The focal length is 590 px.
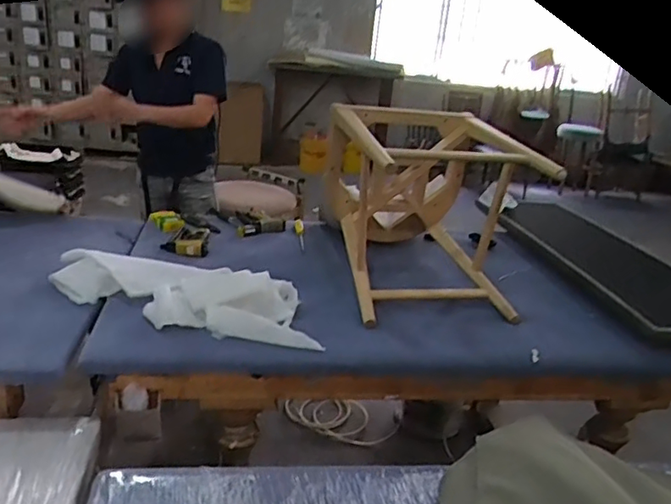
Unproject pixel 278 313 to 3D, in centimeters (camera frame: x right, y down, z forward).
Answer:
(-14.5, 15.6, 149.6)

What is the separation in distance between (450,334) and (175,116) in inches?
51.06

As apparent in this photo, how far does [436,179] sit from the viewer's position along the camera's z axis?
199.7 centimetres

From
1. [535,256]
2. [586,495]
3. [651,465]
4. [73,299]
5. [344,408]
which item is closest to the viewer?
[586,495]

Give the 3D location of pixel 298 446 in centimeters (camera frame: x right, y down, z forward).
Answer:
(-13.8, 72.6, 220.0)

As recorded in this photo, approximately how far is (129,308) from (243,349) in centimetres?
30.5

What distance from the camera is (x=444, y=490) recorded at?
3.738 feet

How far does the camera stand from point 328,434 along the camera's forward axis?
7.659 feet

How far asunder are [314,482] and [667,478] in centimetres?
77.3

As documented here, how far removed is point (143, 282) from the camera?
1499 millimetres

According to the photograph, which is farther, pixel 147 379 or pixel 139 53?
pixel 139 53

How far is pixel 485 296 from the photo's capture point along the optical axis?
67.01 inches

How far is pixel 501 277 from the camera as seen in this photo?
2.13m

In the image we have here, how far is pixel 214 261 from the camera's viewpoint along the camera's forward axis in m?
1.79

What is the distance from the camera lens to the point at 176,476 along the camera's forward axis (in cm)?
112.9

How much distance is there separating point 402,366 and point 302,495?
0.36 m

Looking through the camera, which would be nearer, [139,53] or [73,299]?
[73,299]

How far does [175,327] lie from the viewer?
1401mm

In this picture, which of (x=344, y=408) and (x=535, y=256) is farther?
(x=344, y=408)

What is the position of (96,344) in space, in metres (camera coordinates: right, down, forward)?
(-0.537, 0.206, 1.321)

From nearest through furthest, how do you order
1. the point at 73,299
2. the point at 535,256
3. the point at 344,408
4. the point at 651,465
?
the point at 651,465, the point at 73,299, the point at 535,256, the point at 344,408

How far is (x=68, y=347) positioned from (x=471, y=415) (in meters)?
1.63

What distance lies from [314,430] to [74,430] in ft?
4.04
